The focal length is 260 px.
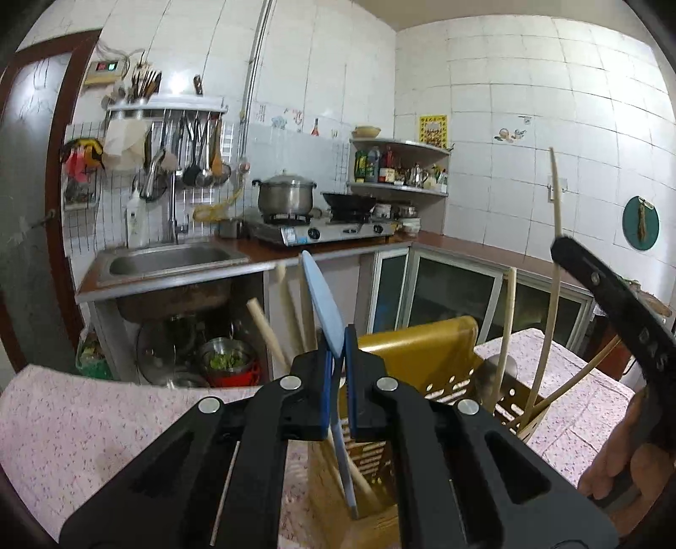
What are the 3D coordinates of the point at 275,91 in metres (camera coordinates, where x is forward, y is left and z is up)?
(1.194, 0.351, 1.001)

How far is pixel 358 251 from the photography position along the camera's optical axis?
1108mm

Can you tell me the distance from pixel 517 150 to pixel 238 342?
1980 millimetres

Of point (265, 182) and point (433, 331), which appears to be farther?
point (265, 182)

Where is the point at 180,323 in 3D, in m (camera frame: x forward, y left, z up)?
(0.955, 0.676, -0.232)

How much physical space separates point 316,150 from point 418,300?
1.108 m

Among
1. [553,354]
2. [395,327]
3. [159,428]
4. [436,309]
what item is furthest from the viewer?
[395,327]

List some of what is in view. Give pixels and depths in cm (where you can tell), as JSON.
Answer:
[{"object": "gas stove", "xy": [321, 230], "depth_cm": 103.9}, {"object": "pot", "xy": [287, 194], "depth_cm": 102.7}, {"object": "steel sink", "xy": [169, 258], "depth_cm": 82.8}, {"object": "pink patterned cloth", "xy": [85, 422]}, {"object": "pale blue spatula", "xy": [319, 292]}, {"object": "yellow perforated utensil holder", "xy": [418, 338], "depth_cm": 15.1}]

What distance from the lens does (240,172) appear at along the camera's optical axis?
116.4 cm

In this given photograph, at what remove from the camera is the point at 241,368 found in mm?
917

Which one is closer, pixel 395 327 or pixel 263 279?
pixel 263 279

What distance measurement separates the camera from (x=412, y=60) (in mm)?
1655

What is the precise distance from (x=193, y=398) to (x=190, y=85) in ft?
4.359

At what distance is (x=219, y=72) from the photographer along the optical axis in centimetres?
94.3

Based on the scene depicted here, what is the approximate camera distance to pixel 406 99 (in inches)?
71.20

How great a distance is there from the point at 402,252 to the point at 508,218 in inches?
32.92

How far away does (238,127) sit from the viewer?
1.128 m

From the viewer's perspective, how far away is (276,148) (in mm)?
1324
